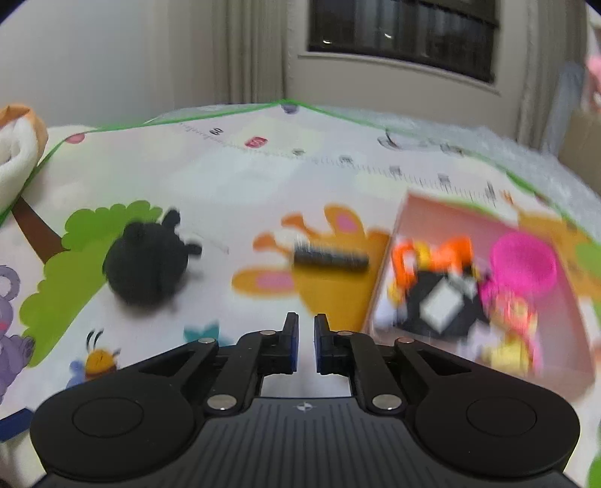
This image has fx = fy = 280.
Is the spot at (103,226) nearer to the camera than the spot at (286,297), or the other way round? the spot at (286,297)
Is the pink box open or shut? Open
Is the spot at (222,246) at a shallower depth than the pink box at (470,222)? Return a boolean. false
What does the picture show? A black gripper faces a colourful cartoon-print mat with a round black plush-like object, a small dark cylindrical object and a pink box of colourful items on it.
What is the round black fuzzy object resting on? The round black fuzzy object is on the cartoon-print mat.
